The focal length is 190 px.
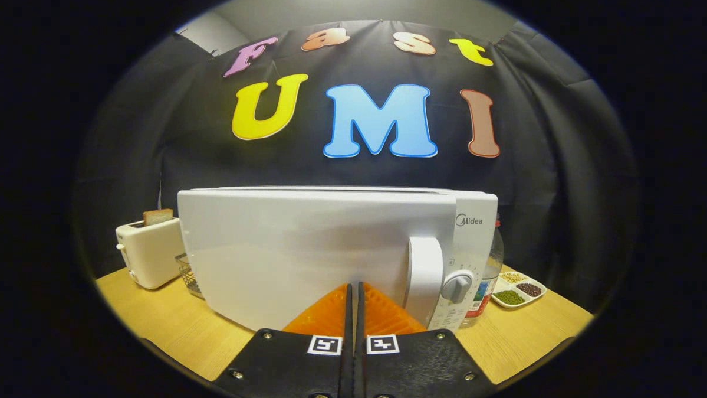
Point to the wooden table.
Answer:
(170, 325)

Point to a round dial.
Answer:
(457,286)

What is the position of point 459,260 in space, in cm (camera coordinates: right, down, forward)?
(10.6, 7.0, 16.4)

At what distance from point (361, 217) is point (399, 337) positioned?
8.8cm

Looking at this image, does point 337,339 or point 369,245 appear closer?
point 337,339

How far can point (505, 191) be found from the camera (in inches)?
20.42

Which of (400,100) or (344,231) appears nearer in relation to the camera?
(344,231)

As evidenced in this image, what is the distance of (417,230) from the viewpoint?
125mm

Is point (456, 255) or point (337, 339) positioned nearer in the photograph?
point (337, 339)

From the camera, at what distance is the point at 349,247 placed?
0.132 m

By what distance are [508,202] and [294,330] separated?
731mm

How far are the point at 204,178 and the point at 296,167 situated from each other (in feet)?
1.326

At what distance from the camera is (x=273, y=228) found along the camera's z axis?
0.140m

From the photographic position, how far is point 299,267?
0.460 ft

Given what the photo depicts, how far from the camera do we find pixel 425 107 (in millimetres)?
519

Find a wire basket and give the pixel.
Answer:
(188,276)

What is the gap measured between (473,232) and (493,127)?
0.610 metres

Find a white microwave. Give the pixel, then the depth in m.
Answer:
[305, 254], 0.138 m

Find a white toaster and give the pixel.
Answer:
(149, 253)

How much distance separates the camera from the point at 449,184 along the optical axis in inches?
21.11

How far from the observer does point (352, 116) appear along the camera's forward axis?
54.3cm

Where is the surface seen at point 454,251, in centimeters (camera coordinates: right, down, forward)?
(9.9, 5.8, 16.3)

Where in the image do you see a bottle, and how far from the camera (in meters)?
(488, 277), 0.189 meters
